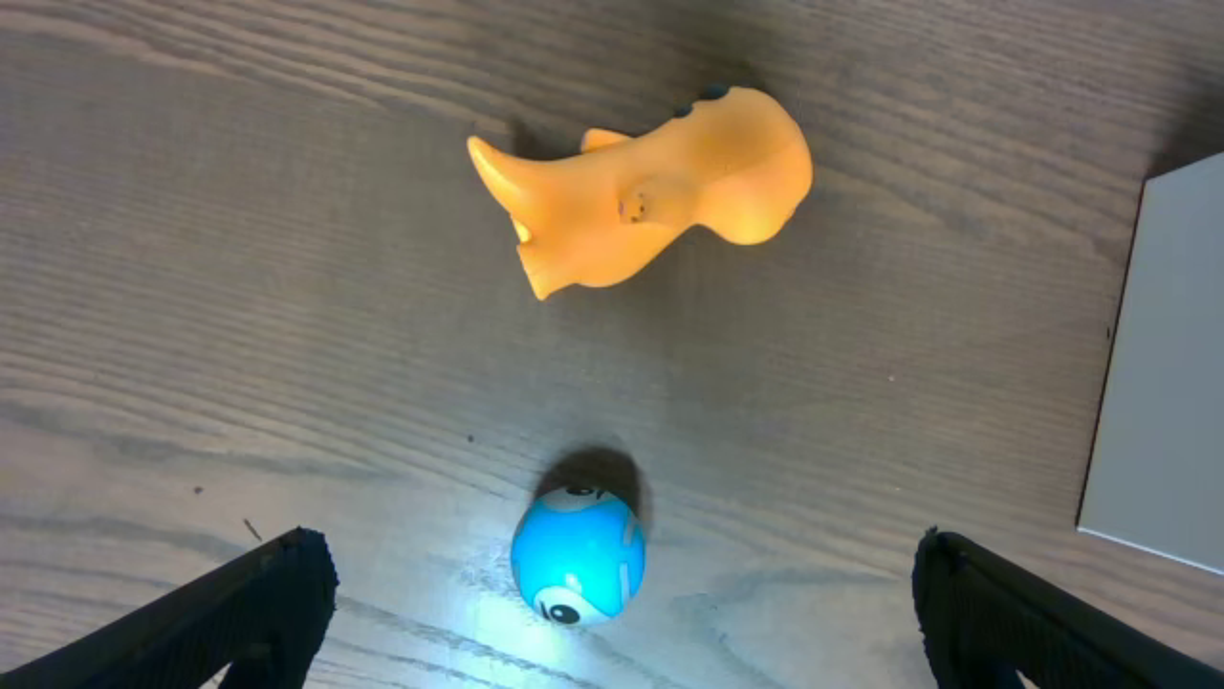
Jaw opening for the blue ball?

0.056 m.

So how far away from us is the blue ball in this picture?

0.252 m.

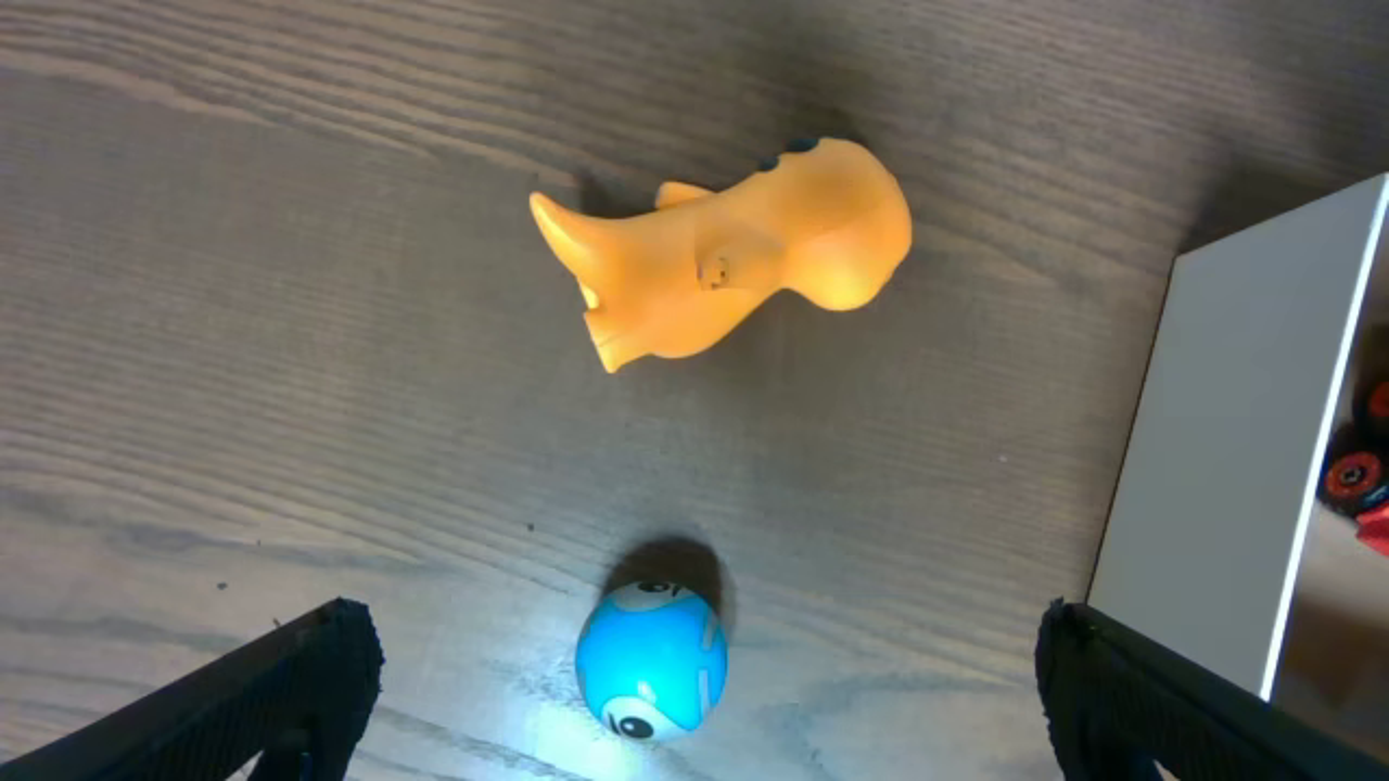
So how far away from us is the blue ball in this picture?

0.253 m.

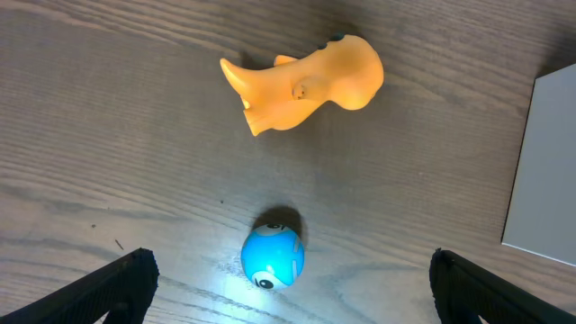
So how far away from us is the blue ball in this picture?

0.252 m.

